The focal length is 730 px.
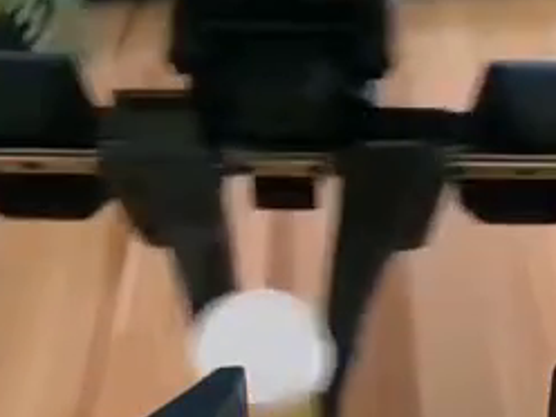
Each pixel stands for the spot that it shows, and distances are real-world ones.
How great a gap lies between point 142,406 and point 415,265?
7.06 inches

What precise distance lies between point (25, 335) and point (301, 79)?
29.8 centimetres

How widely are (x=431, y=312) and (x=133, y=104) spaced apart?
0.872ft

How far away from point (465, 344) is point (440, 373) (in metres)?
0.024

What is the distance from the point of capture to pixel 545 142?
0.198 m

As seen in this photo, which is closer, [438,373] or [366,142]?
[366,142]

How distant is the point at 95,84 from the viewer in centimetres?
58.1

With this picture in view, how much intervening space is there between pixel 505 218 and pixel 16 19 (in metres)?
0.439

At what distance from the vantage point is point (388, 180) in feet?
0.643

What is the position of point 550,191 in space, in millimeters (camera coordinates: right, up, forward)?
(83, 5, 214)

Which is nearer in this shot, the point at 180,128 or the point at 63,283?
the point at 180,128

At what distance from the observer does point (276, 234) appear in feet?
1.526

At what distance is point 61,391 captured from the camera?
405mm

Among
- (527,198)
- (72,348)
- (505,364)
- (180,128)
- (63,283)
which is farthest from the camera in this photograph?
(63,283)

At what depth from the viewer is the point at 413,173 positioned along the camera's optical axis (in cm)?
19.5

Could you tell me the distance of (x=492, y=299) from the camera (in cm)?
41.7

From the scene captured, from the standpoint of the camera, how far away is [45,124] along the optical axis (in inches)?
7.84

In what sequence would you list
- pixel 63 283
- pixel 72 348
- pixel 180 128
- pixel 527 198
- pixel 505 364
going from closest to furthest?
pixel 180 128, pixel 527 198, pixel 505 364, pixel 72 348, pixel 63 283

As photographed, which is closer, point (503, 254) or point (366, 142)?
point (366, 142)

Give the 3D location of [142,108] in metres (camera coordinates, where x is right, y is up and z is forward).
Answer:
(-0.035, 0.026, 0.199)

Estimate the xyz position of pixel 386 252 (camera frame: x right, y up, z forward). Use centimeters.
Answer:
(3.1, -1.2, 20.2)

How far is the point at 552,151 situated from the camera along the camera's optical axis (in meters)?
0.200

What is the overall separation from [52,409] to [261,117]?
10.47 inches
